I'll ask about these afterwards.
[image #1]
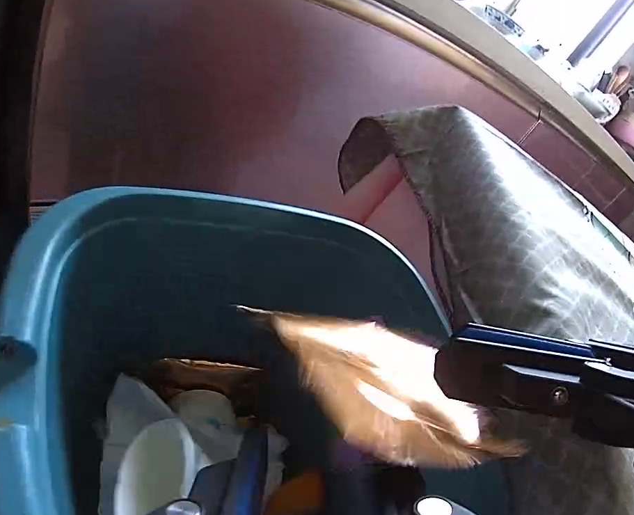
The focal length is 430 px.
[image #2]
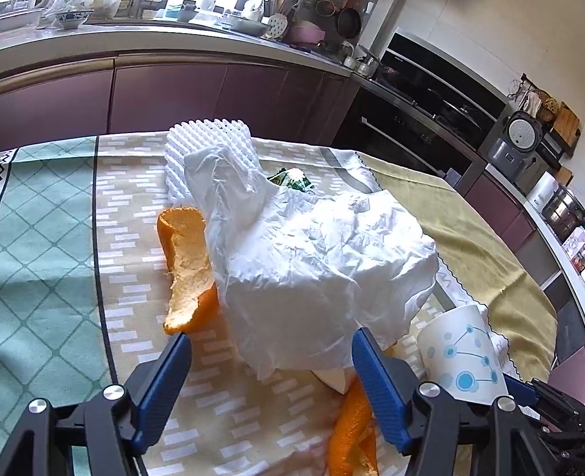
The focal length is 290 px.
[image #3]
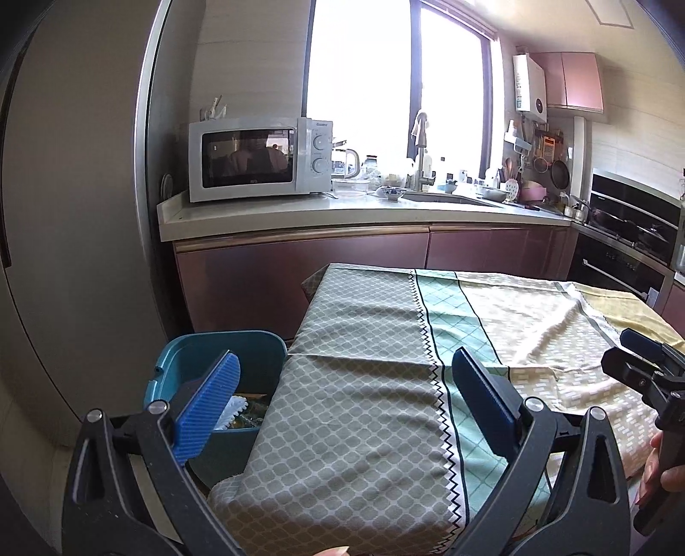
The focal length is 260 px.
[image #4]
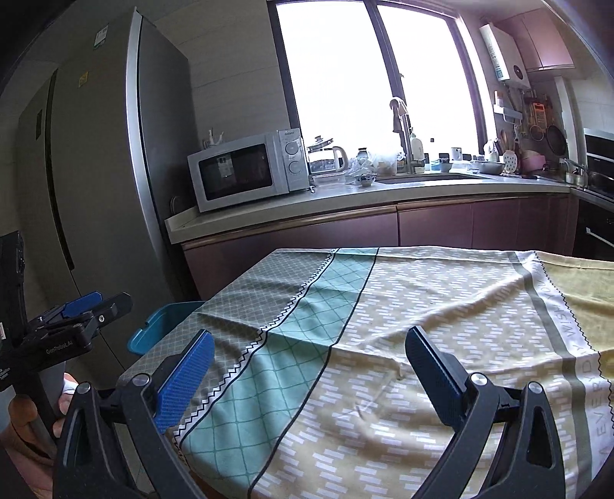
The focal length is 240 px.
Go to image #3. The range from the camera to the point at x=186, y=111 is 75.8 cm.
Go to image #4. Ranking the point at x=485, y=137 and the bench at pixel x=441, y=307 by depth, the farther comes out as the point at x=485, y=137.
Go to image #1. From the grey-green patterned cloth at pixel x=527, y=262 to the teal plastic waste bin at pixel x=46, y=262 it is 21.9 cm.
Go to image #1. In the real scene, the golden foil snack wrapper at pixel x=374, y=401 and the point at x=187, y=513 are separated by 5.5 cm, point to point.
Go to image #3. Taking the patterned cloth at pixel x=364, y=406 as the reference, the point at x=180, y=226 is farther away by 28.0 cm.
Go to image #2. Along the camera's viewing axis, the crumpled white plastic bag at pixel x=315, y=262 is 13.2 cm out.
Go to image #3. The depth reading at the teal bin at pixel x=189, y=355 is 35.6 cm.
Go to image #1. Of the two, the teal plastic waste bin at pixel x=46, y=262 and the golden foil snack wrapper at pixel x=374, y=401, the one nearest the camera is the golden foil snack wrapper.
